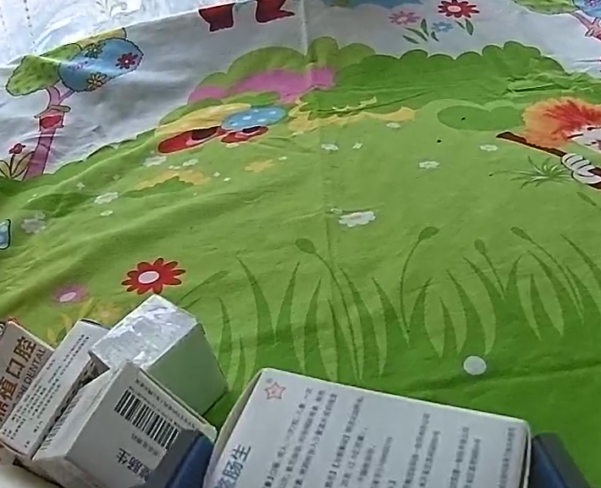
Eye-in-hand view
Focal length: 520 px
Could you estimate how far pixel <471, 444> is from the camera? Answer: From the viewpoint of this photo, pixel <471, 444> is 10.3 centimeters away.
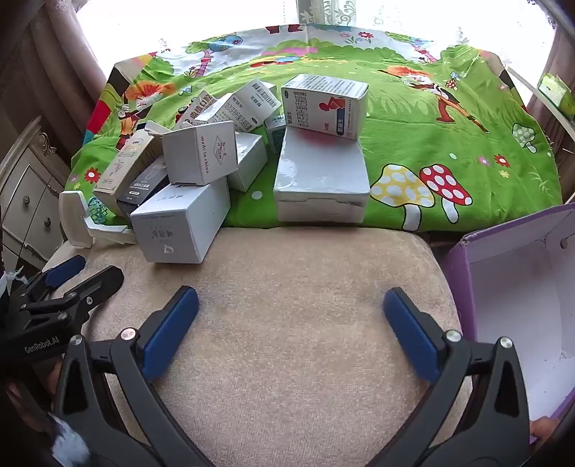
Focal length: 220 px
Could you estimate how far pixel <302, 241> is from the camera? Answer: From the viewpoint of this photo, pixel <302, 241> is 13.8 centimeters away.
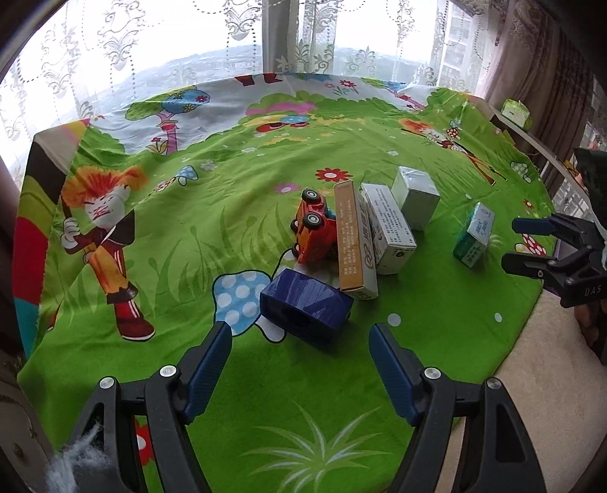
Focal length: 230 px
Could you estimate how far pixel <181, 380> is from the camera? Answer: From the viewpoint of this photo, pixel <181, 380> is 6.9 centimeters away.
